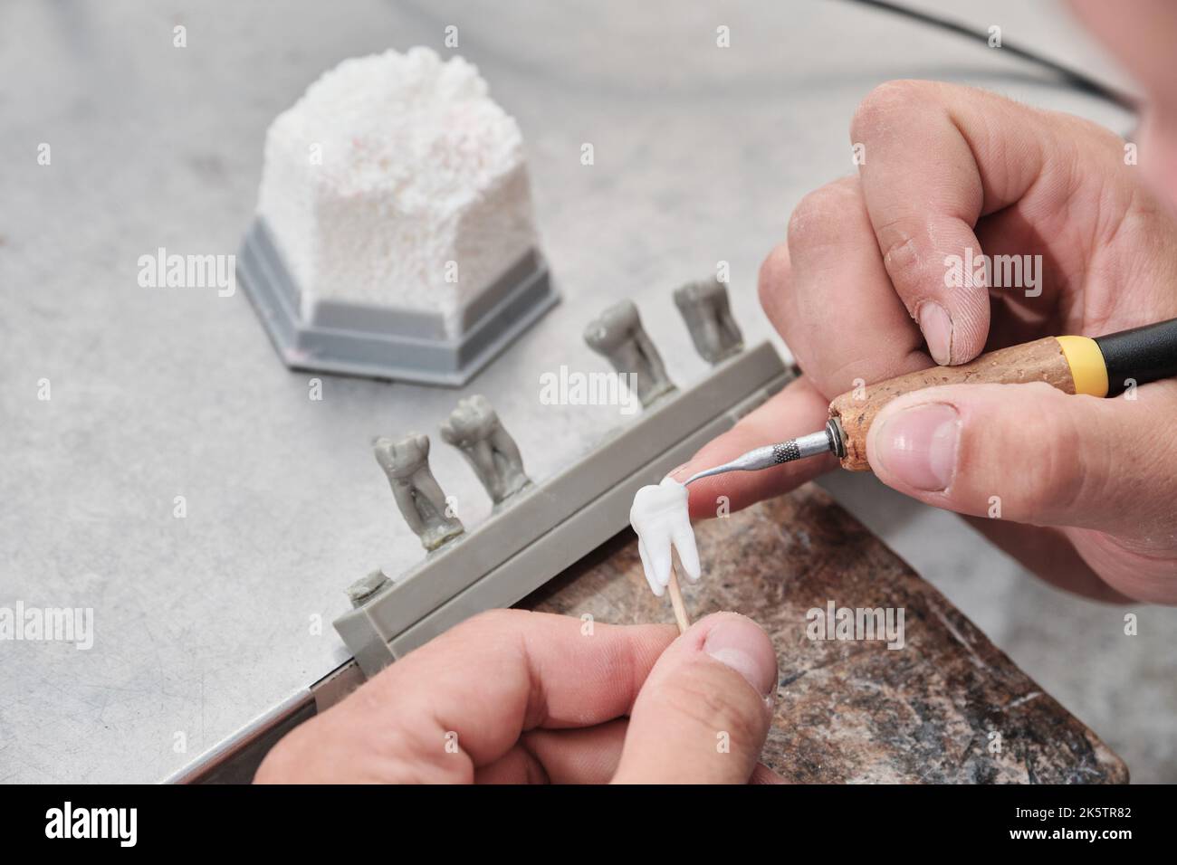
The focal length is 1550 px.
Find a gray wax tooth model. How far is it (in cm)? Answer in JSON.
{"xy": [416, 489], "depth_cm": 30.1}
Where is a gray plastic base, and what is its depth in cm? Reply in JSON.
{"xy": [553, 516], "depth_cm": 30.5}
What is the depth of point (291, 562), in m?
0.32
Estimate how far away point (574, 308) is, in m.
0.37
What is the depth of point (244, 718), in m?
0.29
